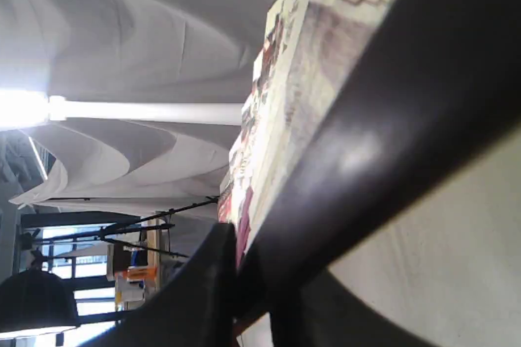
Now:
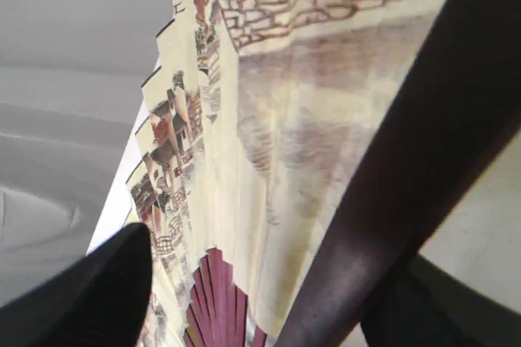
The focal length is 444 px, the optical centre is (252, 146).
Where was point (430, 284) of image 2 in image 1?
on the gripper
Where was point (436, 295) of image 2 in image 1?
on the gripper
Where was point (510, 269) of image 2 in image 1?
out of view
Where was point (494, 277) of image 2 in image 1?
out of view
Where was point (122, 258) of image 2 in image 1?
on the gripper
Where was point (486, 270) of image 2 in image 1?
out of view
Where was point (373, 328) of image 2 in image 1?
on the gripper
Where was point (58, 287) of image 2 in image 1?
on the gripper
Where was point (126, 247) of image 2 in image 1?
on the gripper
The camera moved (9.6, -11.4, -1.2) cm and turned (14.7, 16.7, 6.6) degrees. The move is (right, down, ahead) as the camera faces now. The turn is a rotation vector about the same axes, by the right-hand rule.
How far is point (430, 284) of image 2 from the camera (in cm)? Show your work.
In image 1: it moves with the camera, so can't triangulate
Estimated depth ≈ 8.3 cm
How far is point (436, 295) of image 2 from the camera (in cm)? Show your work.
In image 1: it moves with the camera, so can't triangulate
Estimated depth ≈ 7.9 cm
